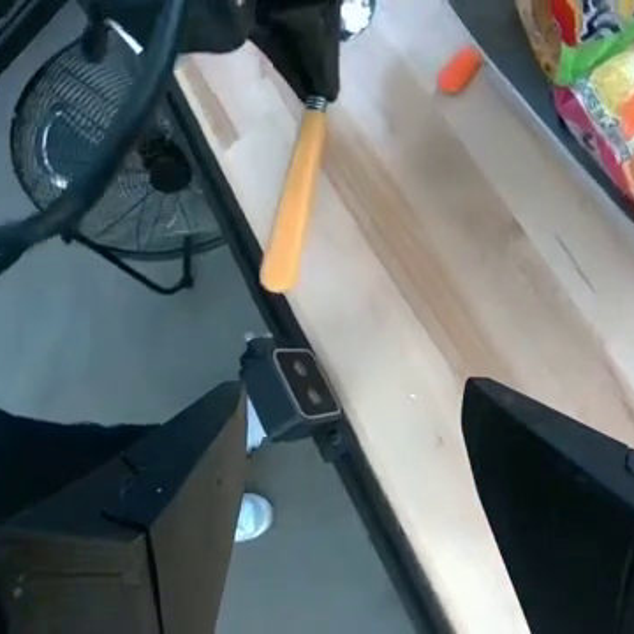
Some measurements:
Operator: Depth estimate for the handle, please. Measure in inches. Tell me briefly.
Robot: Depth: 11.4 inches.
Operator: Lateral shift needed to align the end effector with the handle, in inches? Tell me briefly.
Robot: Looks like 0.8 inches left.
Operator: How much up-down offset separates the handle from the TCP's approach line in the tool frame, in inches? Tell me briefly.
Robot: Looks like 0.7 inches up.
